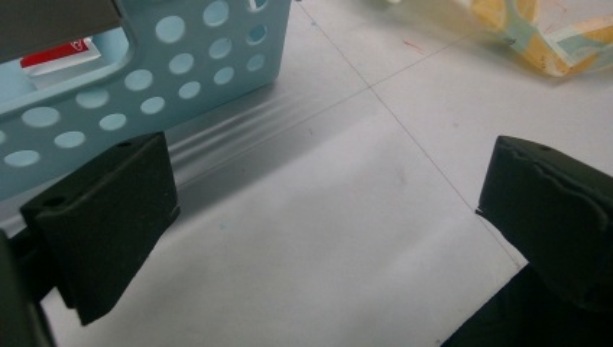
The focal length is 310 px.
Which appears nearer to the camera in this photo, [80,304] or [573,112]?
[80,304]

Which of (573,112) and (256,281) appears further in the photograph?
(573,112)

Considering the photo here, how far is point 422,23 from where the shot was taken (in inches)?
7.25

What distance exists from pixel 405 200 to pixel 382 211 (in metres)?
0.013

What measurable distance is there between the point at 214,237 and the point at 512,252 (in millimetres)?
126

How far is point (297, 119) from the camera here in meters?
0.147

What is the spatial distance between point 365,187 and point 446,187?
39 millimetres

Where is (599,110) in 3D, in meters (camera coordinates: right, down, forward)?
(0.165, -0.035, 0.174)

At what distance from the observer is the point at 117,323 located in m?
0.106

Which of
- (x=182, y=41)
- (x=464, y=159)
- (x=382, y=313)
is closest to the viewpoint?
(x=182, y=41)

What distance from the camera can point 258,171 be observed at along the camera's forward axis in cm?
13.4

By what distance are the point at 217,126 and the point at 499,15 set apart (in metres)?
0.169

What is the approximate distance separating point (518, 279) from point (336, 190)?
0.085 m

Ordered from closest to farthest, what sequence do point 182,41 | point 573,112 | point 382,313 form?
1. point 182,41
2. point 382,313
3. point 573,112

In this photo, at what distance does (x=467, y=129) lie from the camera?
0.518ft

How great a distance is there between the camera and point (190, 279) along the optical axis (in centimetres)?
11.4

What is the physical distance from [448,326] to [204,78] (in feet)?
0.438

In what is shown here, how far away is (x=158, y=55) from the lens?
9.7 centimetres

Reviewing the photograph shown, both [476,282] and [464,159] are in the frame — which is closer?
[476,282]

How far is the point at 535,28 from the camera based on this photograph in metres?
0.173

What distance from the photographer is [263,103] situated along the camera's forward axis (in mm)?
148

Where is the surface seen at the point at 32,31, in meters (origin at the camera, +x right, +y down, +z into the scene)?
(-0.053, -0.027, 0.060)

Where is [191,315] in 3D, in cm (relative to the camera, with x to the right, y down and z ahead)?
(-4.0, 5.0, 11.0)
